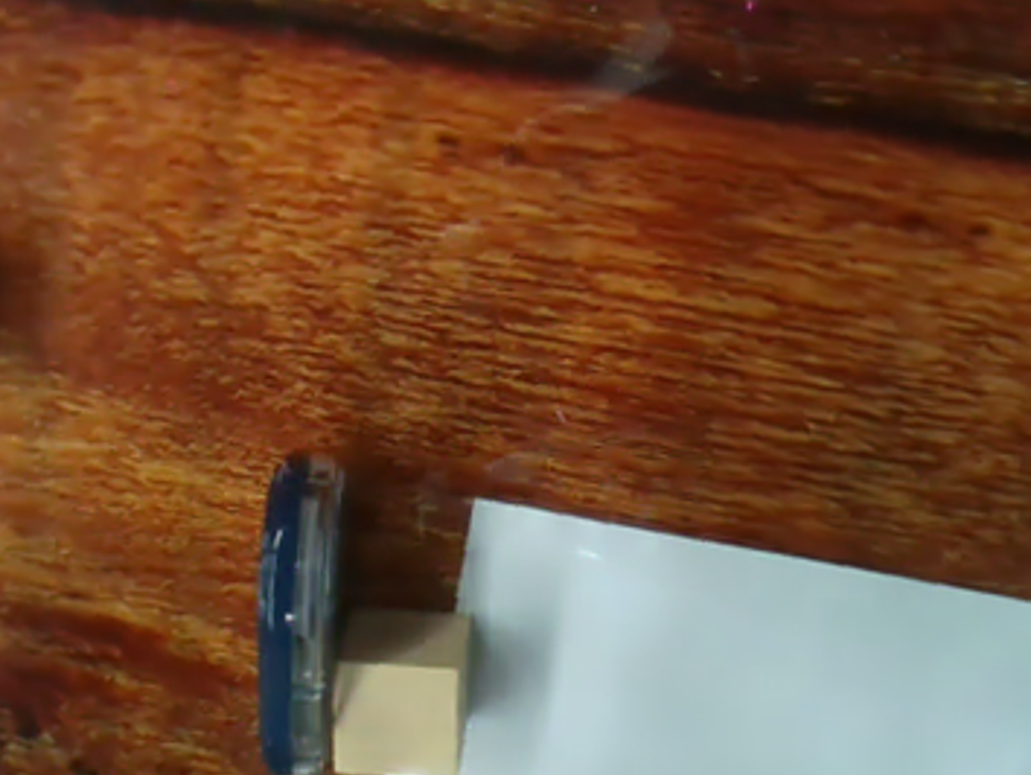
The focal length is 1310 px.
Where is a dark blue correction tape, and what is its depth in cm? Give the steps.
Location: (301, 575)
Edge pixels: (261, 622), (334, 624)
Size in pixels = √((334 − 261)² + (624 − 622)²) = 73 px
Actual size ≈ 1.6 cm
Distance = focal length × actual size ÷ size in pixels = 1310 × 1.6 ÷ 73 = 28.7 cm
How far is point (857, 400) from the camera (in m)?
0.306
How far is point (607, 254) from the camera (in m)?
0.301
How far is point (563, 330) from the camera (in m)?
0.307
